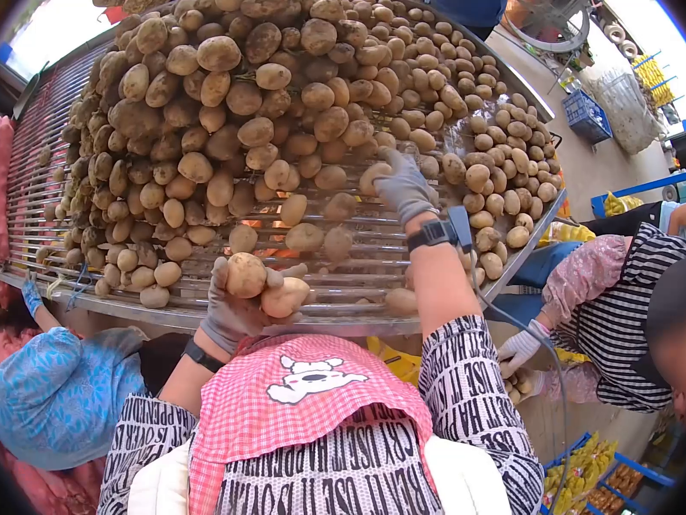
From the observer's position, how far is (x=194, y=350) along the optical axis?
322mm

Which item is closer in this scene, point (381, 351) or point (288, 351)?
point (288, 351)

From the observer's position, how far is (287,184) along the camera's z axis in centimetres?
46.9

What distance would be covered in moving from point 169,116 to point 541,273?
110.3 centimetres

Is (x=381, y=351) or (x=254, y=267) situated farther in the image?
(x=381, y=351)

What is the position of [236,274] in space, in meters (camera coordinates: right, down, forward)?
(-0.138, 0.023, 0.322)

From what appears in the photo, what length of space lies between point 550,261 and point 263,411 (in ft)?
3.079

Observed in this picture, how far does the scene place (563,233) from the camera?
1.045 metres

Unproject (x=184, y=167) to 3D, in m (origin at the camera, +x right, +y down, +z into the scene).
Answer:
(-0.267, -0.150, 0.366)

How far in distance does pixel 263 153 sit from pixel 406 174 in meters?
0.239

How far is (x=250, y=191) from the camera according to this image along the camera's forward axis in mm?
467

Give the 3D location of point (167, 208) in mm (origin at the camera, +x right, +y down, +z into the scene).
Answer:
(-316, -87, 392)

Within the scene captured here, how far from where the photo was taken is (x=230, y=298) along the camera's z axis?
0.340m

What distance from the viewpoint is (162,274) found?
0.436 m

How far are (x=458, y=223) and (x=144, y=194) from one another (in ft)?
1.776

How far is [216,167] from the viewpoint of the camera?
422 millimetres

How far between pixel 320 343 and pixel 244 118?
1.341 feet

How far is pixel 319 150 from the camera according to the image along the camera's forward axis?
480mm

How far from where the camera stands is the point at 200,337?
0.337m

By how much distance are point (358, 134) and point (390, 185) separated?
0.136 m
